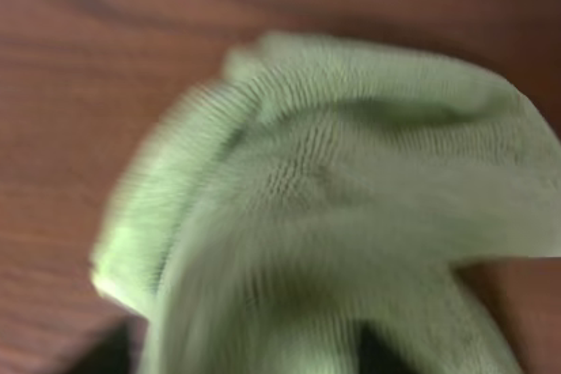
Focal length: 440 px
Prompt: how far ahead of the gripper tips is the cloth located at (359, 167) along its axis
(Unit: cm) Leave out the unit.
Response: 9.9

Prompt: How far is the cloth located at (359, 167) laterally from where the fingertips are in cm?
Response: 4.8 to the right

